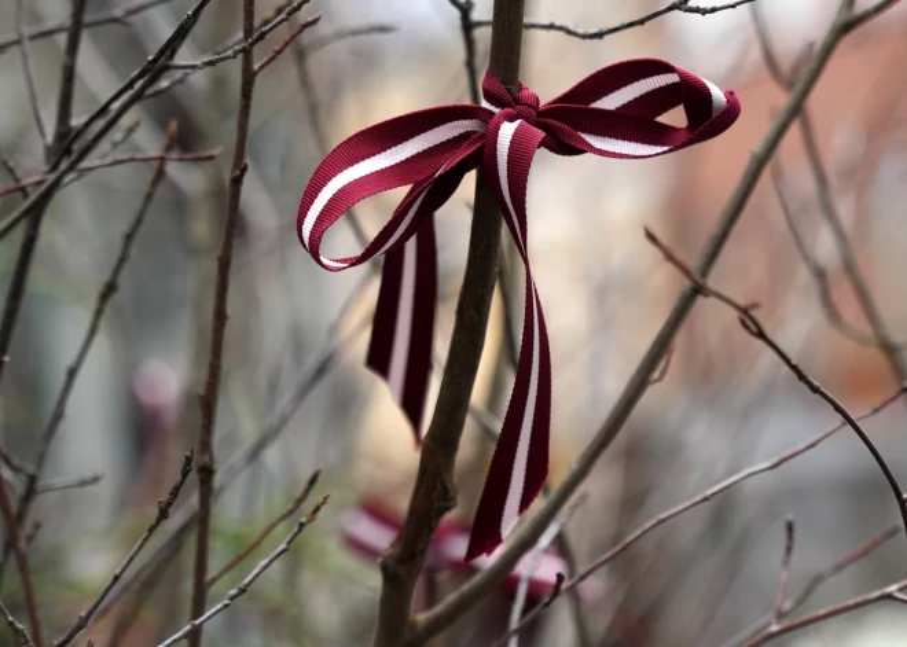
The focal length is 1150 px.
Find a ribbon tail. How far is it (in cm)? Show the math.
Pixel: (532, 360)
Edges: (491, 550), (520, 121)
Apparent span = √((520 - 491)² + (550 - 121)²) = 430 px
Real span ≈ 15.7 cm
Depth = focal length × real span / apparent span = 1150 × 15.7 / 430 = 42.0 cm
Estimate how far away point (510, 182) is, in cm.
39.5
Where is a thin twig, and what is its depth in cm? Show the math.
Pixel: (91, 331)
Edges: (17, 521), (173, 122)
Apparent span = √((173 - 17)² + (521 - 122)²) = 428 px
Real span ≈ 19.4 cm
Depth = focal length × real span / apparent span = 1150 × 19.4 / 428 = 52.1 cm
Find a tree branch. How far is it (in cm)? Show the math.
Pixel: (267, 530)
Edges: (208, 587), (320, 474)
Apparent span = √((320 - 208)² + (587 - 474)²) = 159 px
Real span ≈ 6.5 cm
Depth = focal length × real span / apparent span = 1150 × 6.5 / 159 = 47.0 cm
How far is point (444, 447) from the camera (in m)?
0.451
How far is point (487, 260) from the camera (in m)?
0.427
